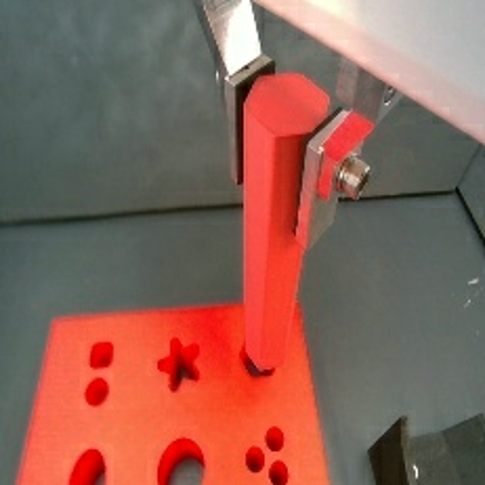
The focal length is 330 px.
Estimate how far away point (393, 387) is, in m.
0.350
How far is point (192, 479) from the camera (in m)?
0.289
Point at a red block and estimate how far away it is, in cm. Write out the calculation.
Location: (124, 399)
Edges: (32, 416), (315, 416)
Size in the image = 315 - 32 = 283 px
Real size ~ 23.1 cm
Distance = focal length * real size / size in the image = 330 * 23.1 / 283 = 26.9 cm
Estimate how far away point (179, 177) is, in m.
0.428
